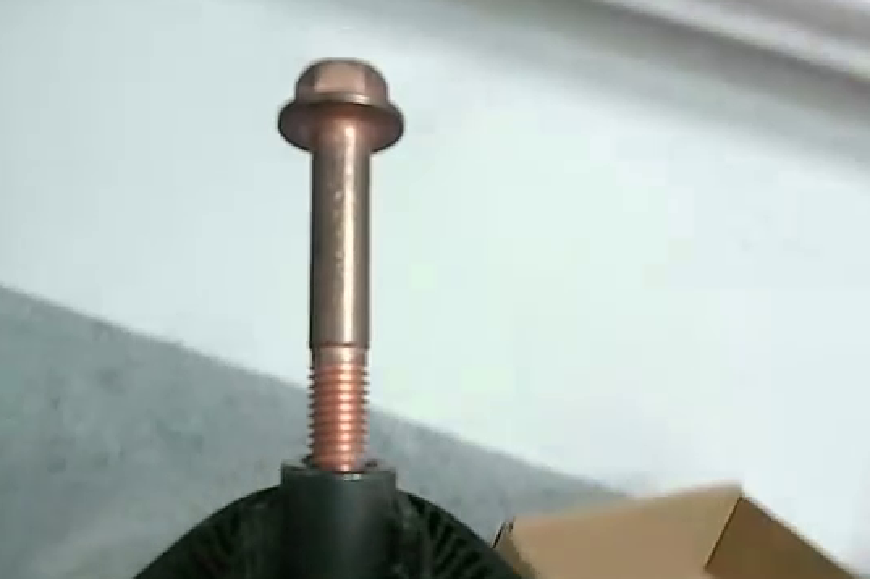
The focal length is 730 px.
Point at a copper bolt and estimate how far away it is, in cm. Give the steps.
Pixel: (342, 117)
Endpoints: (340, 60), (340, 471)
Size in the image = 471 − 60 = 411 px
Physical size ≈ 6.3 cm
Depth = focal length × physical size ÷ size in the image = 730 × 6.3 ÷ 411 = 11.2 cm
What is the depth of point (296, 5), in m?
0.367
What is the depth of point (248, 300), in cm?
43.0
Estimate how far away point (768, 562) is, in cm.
34.2
